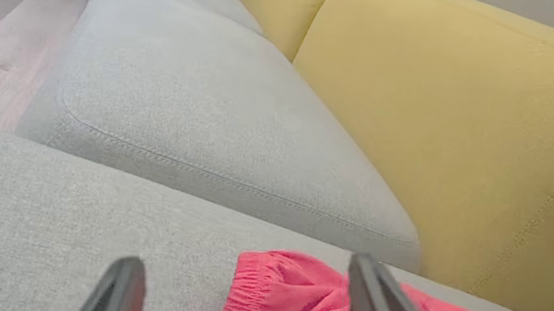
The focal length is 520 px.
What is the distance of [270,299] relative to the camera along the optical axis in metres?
0.269

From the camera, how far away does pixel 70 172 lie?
0.392 metres

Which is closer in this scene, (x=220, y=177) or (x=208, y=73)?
(x=220, y=177)

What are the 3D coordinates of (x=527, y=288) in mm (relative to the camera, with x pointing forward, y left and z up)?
(720, -347, -184)

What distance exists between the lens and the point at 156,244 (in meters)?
0.337

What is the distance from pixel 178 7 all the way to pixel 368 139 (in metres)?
0.530

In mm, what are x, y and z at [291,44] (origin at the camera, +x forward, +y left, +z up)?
(1725, -45, 350)

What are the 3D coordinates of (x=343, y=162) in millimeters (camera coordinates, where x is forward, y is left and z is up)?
(796, -100, -13)

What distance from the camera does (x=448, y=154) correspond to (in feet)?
2.832

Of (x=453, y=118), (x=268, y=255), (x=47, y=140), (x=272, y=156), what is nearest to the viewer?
(x=268, y=255)

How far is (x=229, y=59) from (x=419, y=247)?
1.598 ft

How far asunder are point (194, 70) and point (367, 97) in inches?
18.47

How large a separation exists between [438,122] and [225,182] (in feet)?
1.502

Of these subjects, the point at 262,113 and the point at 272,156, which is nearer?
the point at 272,156

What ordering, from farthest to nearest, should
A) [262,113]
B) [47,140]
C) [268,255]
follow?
[262,113]
[47,140]
[268,255]

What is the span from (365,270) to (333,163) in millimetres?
663

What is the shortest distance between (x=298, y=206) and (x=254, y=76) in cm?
40.1

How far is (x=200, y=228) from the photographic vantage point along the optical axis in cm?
39.1

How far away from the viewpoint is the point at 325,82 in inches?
54.75

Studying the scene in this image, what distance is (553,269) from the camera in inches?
27.95

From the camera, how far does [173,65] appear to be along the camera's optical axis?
79.8 cm

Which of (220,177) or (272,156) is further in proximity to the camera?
(272,156)

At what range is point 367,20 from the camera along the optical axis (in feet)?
4.325
